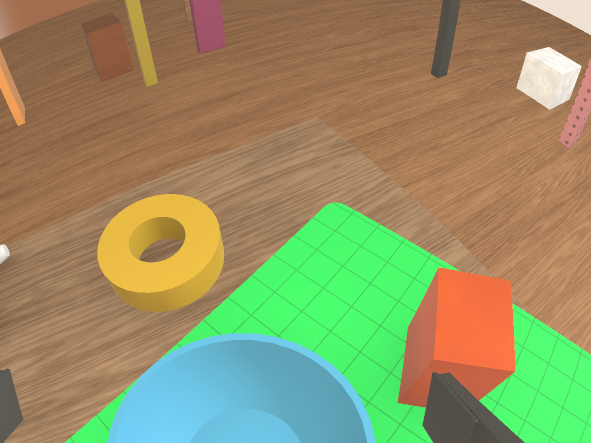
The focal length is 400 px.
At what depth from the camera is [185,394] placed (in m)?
0.151

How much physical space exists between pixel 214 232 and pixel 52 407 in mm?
125

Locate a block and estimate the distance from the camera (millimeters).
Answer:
(459, 336), 131 millimeters

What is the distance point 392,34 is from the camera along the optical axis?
2.455 m

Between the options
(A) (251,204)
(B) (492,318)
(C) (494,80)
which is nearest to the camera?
(B) (492,318)

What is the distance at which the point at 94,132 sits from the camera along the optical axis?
5.561ft

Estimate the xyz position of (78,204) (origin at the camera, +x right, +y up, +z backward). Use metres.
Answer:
(-0.824, 0.068, -1.370)

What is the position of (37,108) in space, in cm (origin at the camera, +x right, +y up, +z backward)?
(-146.7, 66.8, -190.5)

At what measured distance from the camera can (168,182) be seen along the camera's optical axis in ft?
0.862

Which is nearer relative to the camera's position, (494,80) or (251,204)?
(251,204)

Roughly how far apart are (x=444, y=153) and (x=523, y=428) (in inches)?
61.49

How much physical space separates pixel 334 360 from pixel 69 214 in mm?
1446

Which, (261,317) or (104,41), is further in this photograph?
(104,41)

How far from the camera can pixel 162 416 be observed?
0.468 feet

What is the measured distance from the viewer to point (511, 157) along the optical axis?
62.25 inches

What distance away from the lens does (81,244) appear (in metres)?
0.225

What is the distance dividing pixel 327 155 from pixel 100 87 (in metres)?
2.184

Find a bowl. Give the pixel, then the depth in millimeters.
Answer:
(241, 410), 157 millimeters

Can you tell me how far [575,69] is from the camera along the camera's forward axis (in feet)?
5.885
